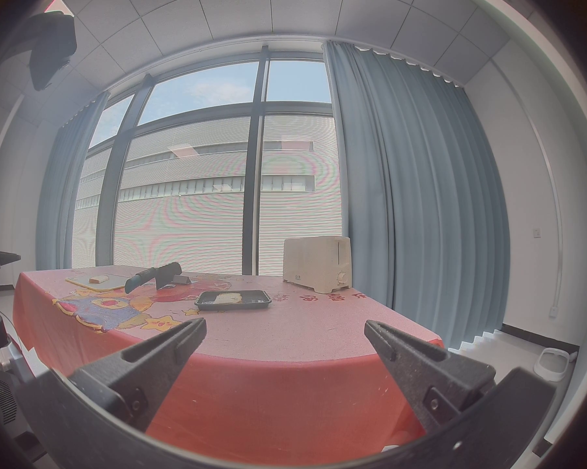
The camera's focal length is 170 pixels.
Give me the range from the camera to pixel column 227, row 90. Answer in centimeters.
The camera is 121.1 centimeters from pixel column 227, row 90.

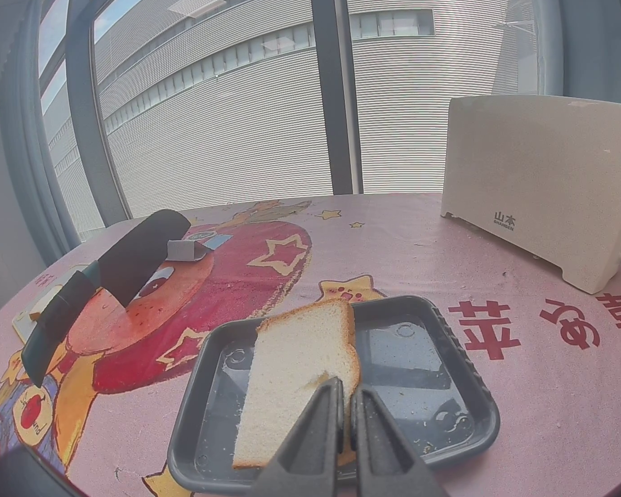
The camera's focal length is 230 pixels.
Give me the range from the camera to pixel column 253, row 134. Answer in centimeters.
The camera is 83.4 centimeters from pixel column 253, row 134.

